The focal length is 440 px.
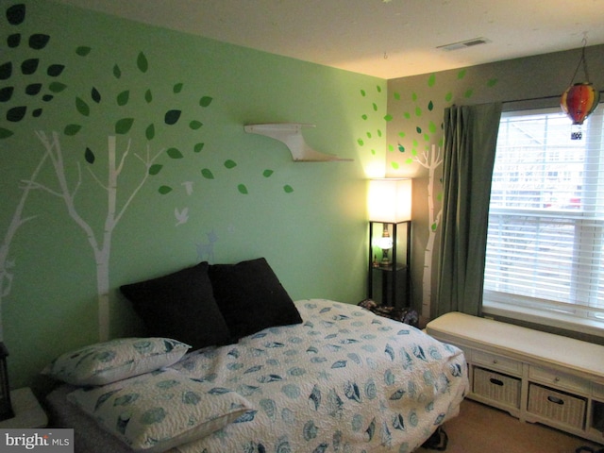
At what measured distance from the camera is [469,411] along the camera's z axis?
291 cm

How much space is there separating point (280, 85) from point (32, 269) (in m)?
1.89

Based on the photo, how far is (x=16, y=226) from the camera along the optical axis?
6.58 ft

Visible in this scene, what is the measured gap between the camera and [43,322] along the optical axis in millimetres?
2105

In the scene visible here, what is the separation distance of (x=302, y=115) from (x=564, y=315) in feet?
7.59

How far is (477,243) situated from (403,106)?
52.1 inches

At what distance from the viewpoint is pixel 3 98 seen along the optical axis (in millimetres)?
1935

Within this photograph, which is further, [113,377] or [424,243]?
[424,243]

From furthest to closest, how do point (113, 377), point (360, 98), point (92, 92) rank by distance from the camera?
point (360, 98) > point (92, 92) > point (113, 377)

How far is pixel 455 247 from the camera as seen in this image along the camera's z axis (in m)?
3.43

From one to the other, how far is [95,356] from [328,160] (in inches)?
81.9

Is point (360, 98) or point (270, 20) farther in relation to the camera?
point (360, 98)

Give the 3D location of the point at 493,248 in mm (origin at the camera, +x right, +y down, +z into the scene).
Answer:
(1467, 170, 3369)

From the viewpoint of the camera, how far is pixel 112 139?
89.9 inches

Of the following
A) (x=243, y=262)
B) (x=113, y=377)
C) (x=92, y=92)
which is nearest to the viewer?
(x=113, y=377)

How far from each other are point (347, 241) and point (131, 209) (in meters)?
1.85

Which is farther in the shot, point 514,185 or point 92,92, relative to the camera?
point 514,185

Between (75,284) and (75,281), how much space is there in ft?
0.05

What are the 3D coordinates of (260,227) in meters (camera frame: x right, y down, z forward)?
(-0.28, 0.01, 3.00)

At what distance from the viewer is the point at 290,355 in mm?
2301

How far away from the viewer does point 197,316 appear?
7.73ft

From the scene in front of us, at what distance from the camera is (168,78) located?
2475 mm

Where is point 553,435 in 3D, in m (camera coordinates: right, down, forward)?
(1.51, 1.25, 2.63)
